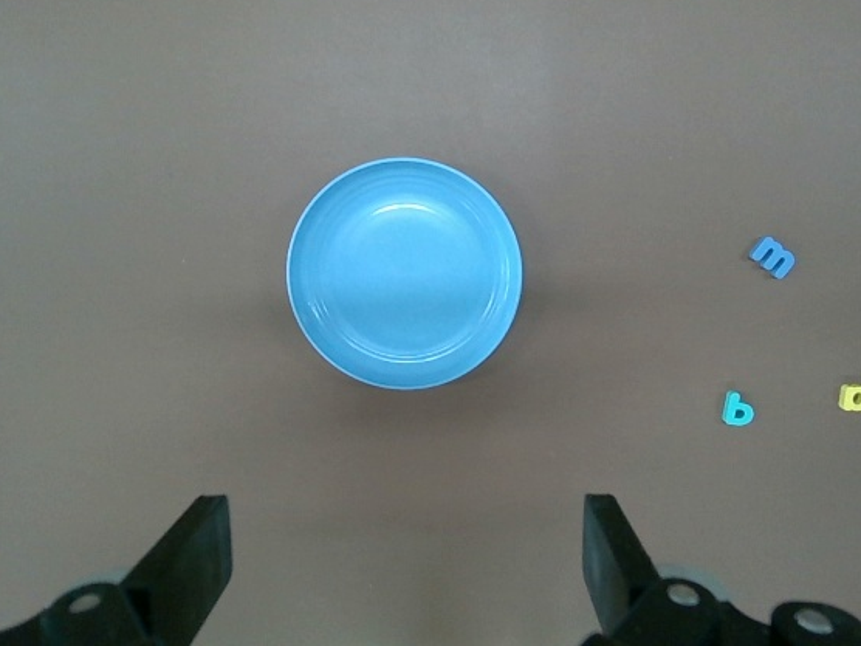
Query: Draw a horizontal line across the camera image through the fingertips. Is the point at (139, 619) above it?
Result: No
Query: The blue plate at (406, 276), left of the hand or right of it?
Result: Left
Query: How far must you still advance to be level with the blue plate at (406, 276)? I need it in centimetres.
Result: About 36.4 cm
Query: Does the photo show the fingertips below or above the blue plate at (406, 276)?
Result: Below
